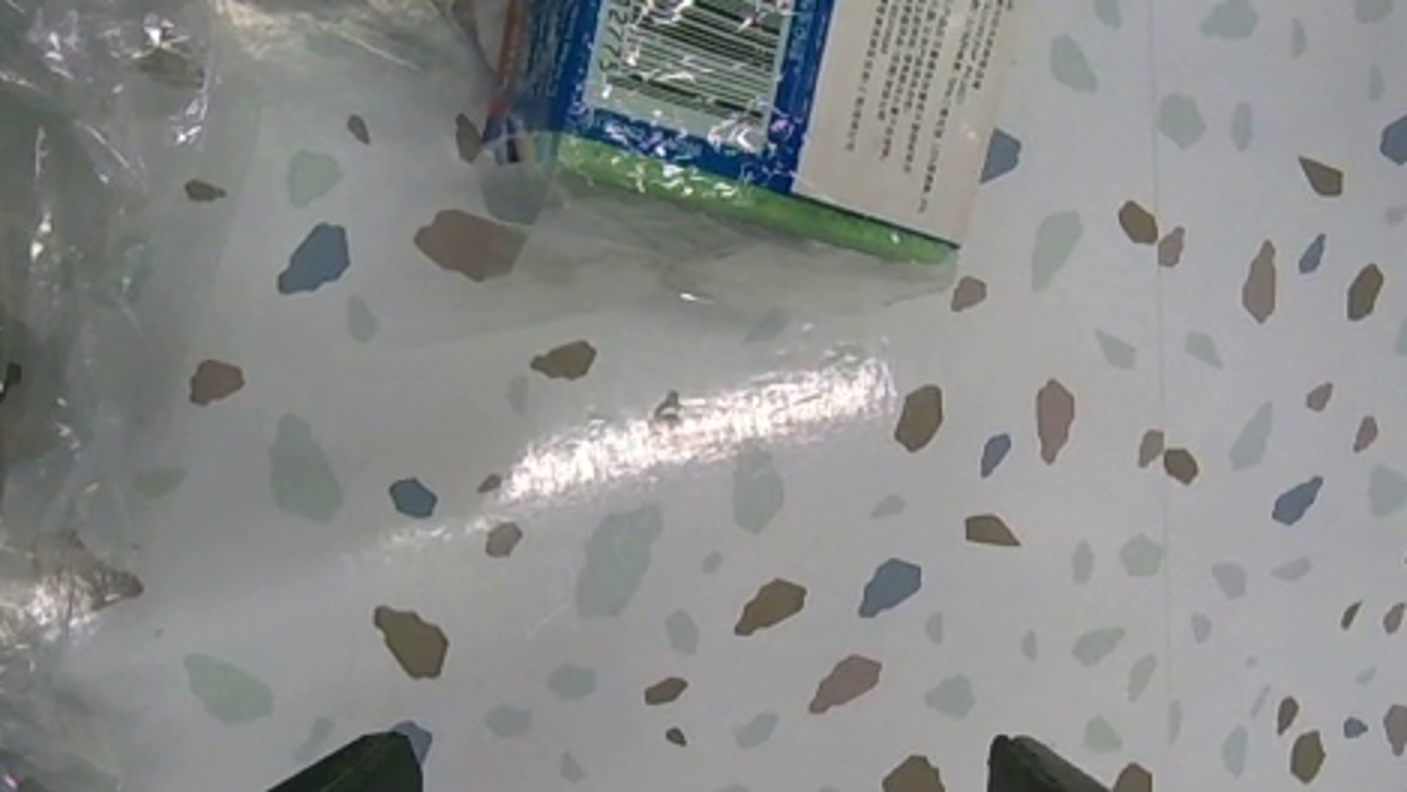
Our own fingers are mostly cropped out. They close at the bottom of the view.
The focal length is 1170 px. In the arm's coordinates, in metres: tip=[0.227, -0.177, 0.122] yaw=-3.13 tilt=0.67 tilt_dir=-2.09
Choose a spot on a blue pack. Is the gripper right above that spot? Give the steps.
Blue pack: pixel (766, 19)
Going straight down, the gripper lands at: (518, 539)
Error right in the picture ≈ 0.027 m
Error up in the picture ≈ 0.095 m
Picture right, in the arm's axes = (cos(yaw), sin(yaw)) = (cos(-3.13), sin(-3.13)) = (-1.000, -0.012)
Picture up, in the arm's axes = (-sin(yaw), cos(yaw)) = (0.012, -1.000)
Move = error right × picture right + error up × picture up = 0.027 × (-1.000, -0.012) + 0.095 × (0.012, -1.000) = (-0.026, -0.095) m
New position = tip + move = (0.227, -0.177) + (-0.026, -0.095) = (0.201, -0.272) m
Distance to move = √((-0.026)² + (-0.095)²) = 0.098 m
Lined up (within 0.02 m)? 0.098 ≥ 0.02, so no
